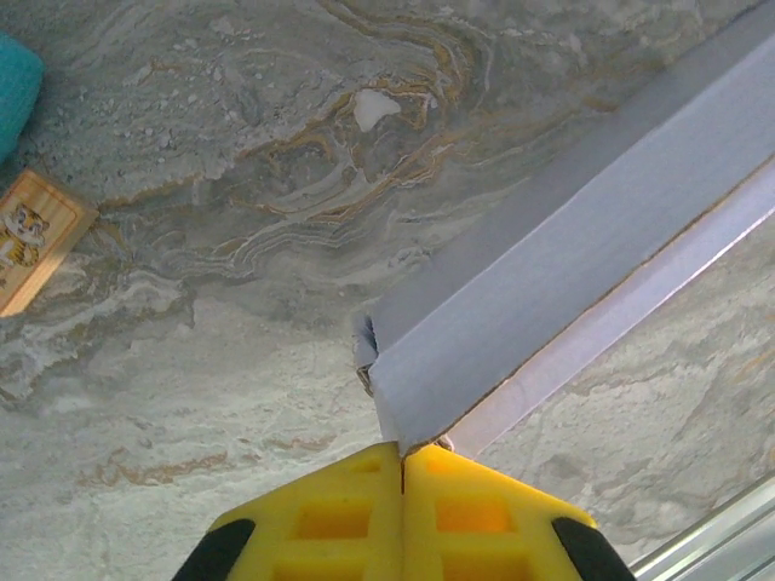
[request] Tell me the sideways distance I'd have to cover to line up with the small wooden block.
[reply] left by 15.2 centimeters
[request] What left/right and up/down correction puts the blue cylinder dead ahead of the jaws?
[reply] left by 14.7 centimeters and up by 7.3 centimeters
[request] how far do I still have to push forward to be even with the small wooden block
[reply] 12.3 centimeters
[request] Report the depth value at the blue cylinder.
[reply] 18.2 centimeters
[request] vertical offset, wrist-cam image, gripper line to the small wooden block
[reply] up by 1.2 centimeters
